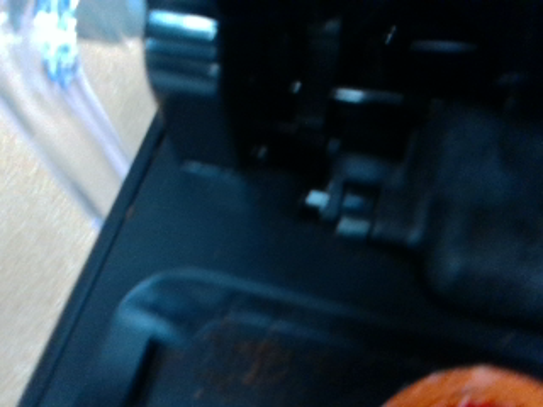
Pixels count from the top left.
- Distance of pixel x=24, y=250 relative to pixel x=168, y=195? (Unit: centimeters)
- Approximately 34.7cm.
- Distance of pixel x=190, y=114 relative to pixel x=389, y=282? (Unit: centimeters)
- Approximately 3.7cm.
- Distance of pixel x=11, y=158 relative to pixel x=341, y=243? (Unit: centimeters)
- Approximately 41.7cm.
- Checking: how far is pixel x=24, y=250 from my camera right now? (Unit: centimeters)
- 38.3cm.
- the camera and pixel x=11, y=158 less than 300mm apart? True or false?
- False.
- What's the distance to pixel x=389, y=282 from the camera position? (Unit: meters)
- Close to 0.075m.
